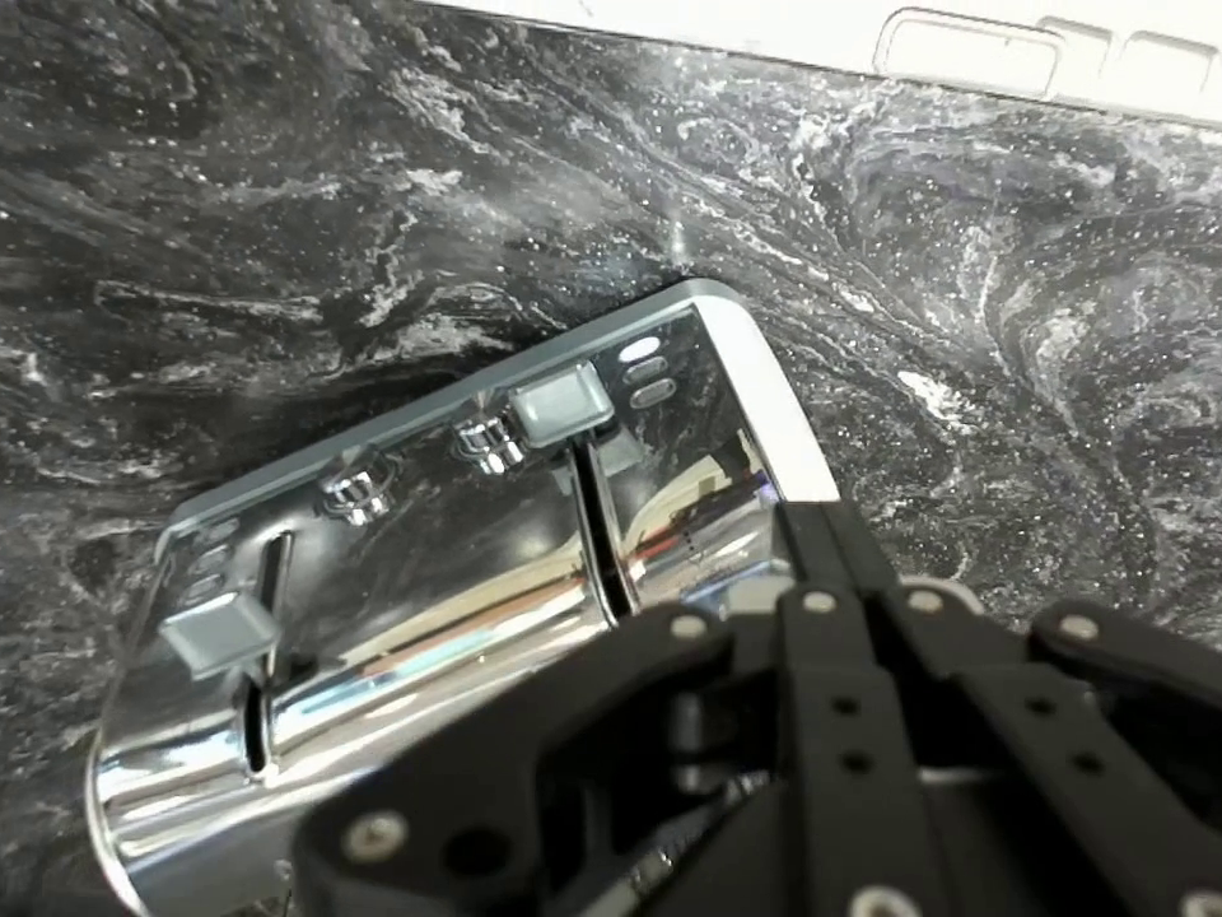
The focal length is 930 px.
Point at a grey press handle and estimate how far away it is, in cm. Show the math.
Position in the image: (561, 404)
Endpoints: (521, 422), (601, 384)
Apparent size = √((601 - 521)² + (422 - 384)²) = 89 px
Real size ≈ 3.2 cm
Depth = focal length × real size / apparent size = 930 × 3.2 / 89 = 33.4 cm
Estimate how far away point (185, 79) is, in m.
0.326
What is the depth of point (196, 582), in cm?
34.1
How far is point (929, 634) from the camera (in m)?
0.120
